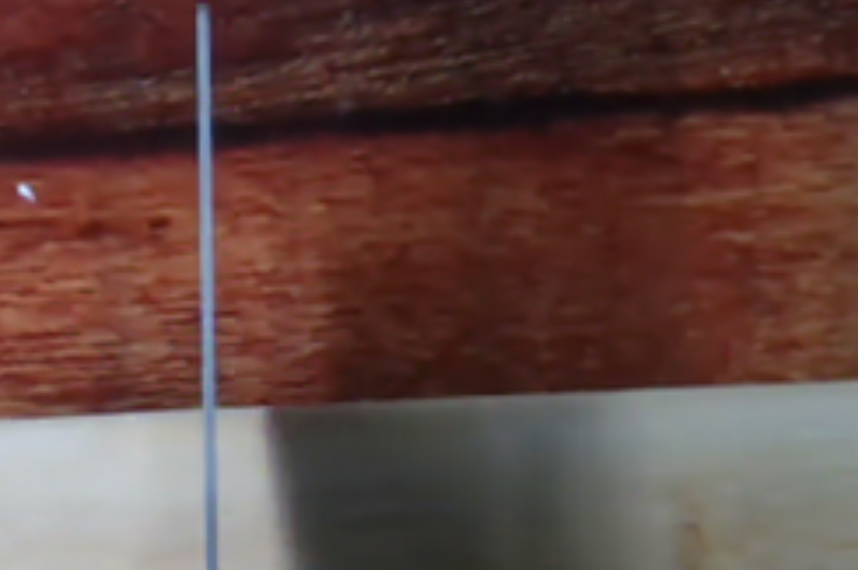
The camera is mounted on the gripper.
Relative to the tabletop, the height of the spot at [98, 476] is 1.7 cm.
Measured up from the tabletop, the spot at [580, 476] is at 1.6 cm.
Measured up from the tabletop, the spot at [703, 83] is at 0.0 cm.
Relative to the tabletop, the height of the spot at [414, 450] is 1.6 cm.
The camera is 33.8 cm above the tabletop.
